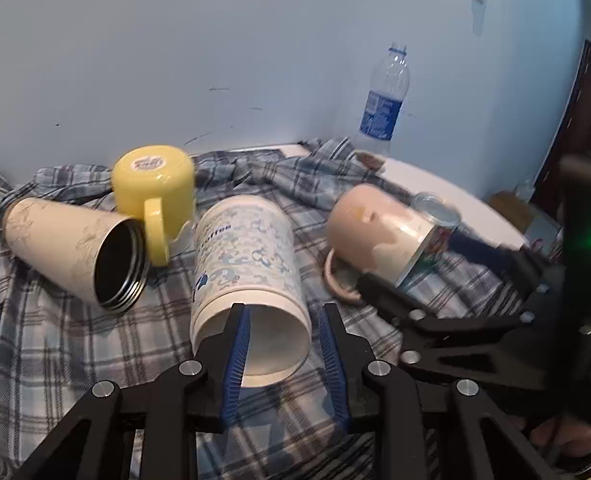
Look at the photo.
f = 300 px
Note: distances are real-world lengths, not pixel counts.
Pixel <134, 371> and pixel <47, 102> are 36.6 cm apart.
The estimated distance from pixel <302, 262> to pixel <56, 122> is 38.8 cm.
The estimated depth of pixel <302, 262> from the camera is 31.2 cm.
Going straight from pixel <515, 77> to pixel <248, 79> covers 128.4 cm.
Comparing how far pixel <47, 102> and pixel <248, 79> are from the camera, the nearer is pixel <47, 102>.
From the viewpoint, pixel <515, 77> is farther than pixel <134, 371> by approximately 73.1 cm.
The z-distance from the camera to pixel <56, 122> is 28.8 cm.
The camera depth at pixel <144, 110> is 36.3 cm.
